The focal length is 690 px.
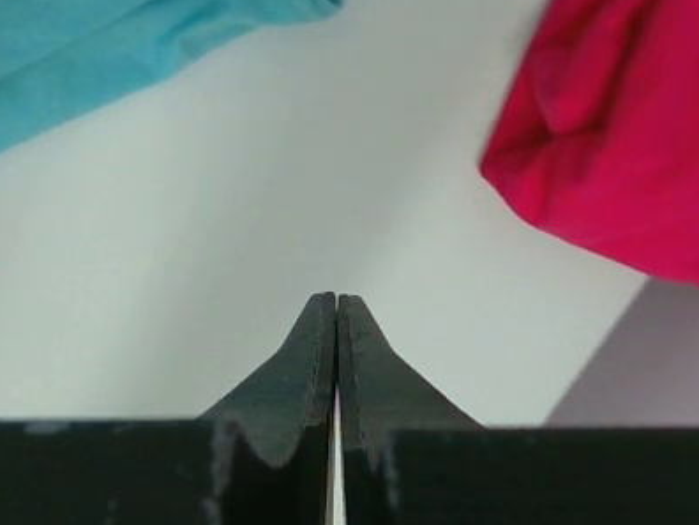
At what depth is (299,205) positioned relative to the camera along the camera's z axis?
0.261 metres

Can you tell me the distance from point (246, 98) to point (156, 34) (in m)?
0.038

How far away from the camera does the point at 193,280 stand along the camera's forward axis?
0.259 meters

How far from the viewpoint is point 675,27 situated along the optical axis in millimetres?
243

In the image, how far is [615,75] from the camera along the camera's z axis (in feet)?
0.838

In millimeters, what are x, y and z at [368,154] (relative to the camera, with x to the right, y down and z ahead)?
(7, -41, 260)

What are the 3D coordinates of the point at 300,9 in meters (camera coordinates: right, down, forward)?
(-0.016, -0.082, 0.221)

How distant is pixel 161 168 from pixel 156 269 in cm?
3.9

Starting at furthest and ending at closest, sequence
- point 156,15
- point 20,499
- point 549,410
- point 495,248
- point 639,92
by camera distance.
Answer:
point 549,410 > point 495,248 > point 639,92 > point 156,15 > point 20,499

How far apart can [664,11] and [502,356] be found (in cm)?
17.3

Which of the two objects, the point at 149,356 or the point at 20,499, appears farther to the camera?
the point at 149,356

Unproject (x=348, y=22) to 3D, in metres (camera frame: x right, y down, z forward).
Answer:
(0.000, -0.082, 0.233)

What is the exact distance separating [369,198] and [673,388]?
0.774 feet

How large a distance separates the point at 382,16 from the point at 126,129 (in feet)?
0.313

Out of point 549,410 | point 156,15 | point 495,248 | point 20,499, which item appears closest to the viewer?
point 20,499

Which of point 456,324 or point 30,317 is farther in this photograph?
point 456,324

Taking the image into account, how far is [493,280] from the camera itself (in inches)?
12.44

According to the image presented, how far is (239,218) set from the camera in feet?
0.835

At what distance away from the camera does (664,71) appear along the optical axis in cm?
24.8

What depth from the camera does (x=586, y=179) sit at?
0.259m

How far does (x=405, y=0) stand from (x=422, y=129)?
4.9 cm

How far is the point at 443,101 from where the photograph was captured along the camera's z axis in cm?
26.2
